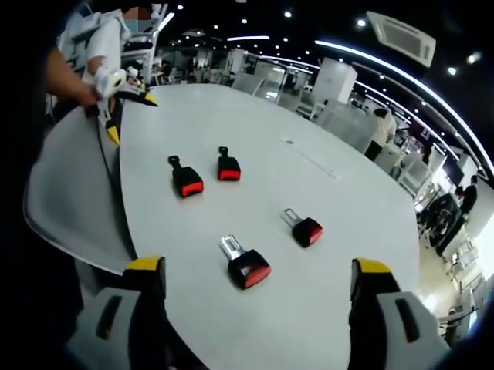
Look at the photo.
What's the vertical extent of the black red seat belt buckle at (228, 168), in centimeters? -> 3.0 cm.
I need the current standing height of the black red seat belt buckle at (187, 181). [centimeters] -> 3.3 cm.
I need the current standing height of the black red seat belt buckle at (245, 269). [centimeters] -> 2.6 cm.
